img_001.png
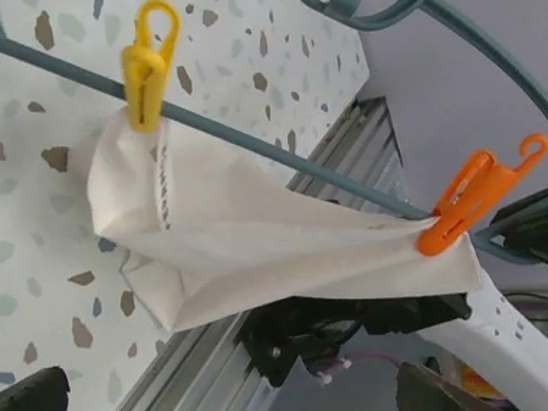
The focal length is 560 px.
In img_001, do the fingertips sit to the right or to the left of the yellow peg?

right

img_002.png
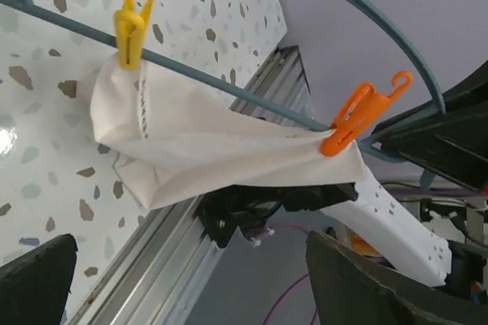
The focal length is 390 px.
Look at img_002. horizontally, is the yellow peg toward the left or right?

left

